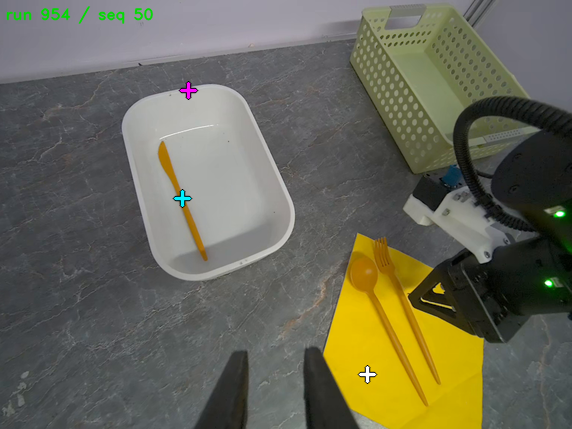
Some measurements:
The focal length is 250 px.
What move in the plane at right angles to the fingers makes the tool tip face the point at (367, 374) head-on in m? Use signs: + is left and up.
[-0.116, -0.202]
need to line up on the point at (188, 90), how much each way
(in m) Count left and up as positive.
[+0.111, +0.082]
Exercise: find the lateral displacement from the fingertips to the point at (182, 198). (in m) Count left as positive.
+0.120
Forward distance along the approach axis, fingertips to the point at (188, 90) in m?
0.327
